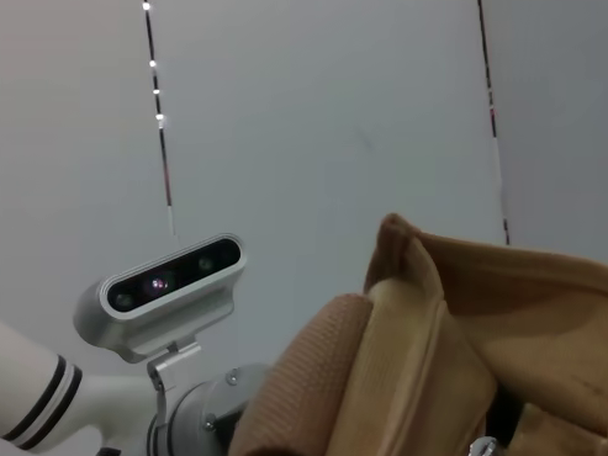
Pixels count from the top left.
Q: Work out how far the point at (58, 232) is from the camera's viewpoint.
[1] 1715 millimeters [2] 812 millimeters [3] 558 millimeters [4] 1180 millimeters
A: 2
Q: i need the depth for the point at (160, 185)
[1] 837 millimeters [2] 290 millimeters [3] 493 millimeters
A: 1
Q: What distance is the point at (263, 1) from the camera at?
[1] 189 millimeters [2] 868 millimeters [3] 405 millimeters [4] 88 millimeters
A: 2
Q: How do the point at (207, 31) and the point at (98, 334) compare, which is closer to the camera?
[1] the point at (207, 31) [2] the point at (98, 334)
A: 2
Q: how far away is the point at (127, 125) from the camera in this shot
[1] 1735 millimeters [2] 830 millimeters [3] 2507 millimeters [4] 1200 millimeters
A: 2
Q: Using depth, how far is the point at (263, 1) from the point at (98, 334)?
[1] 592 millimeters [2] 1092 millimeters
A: 1
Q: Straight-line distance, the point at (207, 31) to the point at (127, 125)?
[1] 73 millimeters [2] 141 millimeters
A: 2
